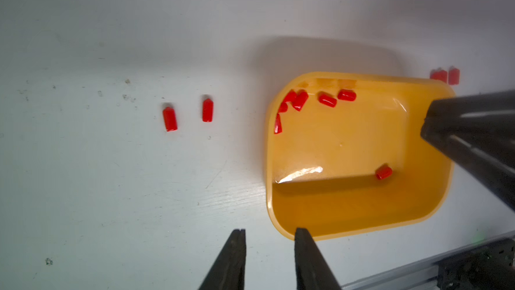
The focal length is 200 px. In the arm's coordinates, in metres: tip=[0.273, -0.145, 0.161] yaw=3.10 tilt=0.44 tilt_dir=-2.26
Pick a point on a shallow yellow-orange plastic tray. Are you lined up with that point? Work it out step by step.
Shallow yellow-orange plastic tray: at (326, 193)
Where the gripper would land: (238, 155)
Error right in the image ≈ 0.119 m
Error up in the image ≈ -0.058 m
Image right, in the arm's axes = (cos(yaw), sin(yaw)) = (cos(3.10), sin(3.10)) = (-0.999, 0.042)
Image up, in the arm's axes = (-sin(yaw), cos(yaw)) = (-0.042, -0.999)
Move = error right · image right + error up · image up = 0.119 · (-0.999, 0.042) + (-0.058) · (-0.042, -0.999) = (-0.116, 0.063) m
Goal = tip + move = (0.273, -0.145) + (-0.116, 0.063) = (0.157, -0.082) m
Length of the move = √((-0.116)² + 0.063²) = 0.132 m
Lined up (within 0.02 m)? 0.132 ≥ 0.02, so no
